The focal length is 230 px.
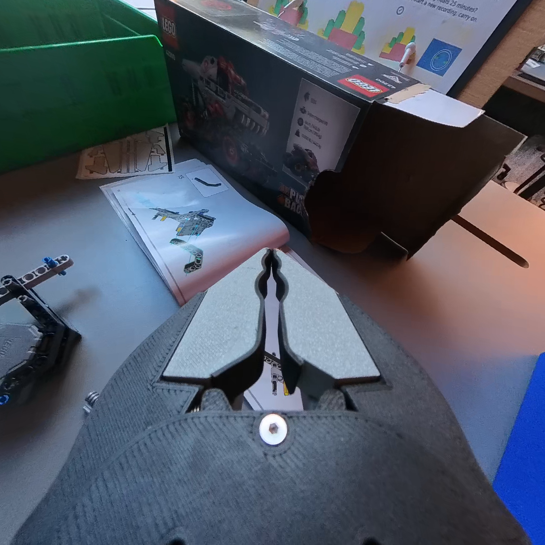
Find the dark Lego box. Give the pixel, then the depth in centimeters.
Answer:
(265,103), 20.8 centimeters

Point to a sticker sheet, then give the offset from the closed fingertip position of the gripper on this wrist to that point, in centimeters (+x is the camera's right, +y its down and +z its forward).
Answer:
(127,156), offset (-19.4, -14.1, 15.2)

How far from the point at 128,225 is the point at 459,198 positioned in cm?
32.7

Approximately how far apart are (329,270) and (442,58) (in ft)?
0.802

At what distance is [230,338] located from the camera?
7.6cm

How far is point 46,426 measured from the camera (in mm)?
150

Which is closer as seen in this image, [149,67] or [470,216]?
[149,67]

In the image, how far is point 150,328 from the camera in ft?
0.630

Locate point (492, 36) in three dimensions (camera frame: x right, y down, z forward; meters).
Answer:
(0.205, -0.220, 0.214)

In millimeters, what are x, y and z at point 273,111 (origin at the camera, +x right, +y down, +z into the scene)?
(1, -145, 206)

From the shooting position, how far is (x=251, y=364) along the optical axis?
0.070 m

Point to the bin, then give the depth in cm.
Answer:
(73,88), 25.0 cm

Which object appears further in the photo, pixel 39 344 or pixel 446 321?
pixel 446 321

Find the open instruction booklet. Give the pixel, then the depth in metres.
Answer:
(188, 230), 0.227 metres

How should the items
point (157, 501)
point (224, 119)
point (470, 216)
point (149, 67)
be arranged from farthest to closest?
point (470, 216), point (149, 67), point (224, 119), point (157, 501)

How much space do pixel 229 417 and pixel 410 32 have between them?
0.377 m

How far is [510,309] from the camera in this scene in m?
0.256

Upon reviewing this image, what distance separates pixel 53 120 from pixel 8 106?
0.036 meters

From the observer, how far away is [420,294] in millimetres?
250

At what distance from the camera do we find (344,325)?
0.081 m

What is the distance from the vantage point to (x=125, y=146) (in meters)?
0.315
